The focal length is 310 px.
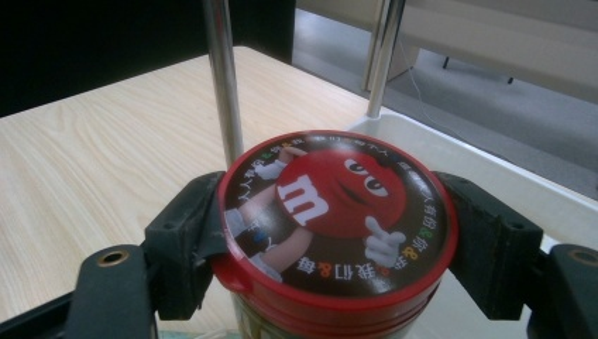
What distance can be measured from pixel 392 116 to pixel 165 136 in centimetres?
27.3

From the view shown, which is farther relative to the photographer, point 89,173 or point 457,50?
point 457,50

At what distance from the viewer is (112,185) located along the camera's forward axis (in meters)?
0.320

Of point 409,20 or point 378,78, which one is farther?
point 409,20

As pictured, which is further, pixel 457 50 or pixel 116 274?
pixel 457 50

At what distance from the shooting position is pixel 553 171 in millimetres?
1375

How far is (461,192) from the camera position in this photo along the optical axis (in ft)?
0.272

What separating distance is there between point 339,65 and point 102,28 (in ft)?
5.158

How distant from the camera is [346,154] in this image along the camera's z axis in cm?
9.4

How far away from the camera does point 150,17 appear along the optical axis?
0.688m

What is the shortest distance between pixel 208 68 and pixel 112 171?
0.269 m

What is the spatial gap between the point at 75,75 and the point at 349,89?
1.388 m

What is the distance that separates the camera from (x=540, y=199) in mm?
251

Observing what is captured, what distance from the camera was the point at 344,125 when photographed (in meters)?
0.424

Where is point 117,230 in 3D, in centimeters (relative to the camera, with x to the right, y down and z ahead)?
(-16.6, 5.7, 27.9)

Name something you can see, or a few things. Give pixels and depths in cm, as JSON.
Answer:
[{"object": "can", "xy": [337, 212], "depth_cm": 7.7}]

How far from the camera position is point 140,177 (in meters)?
0.331

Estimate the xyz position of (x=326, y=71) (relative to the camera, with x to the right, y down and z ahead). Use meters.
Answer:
(0.178, -0.618, 1.936)
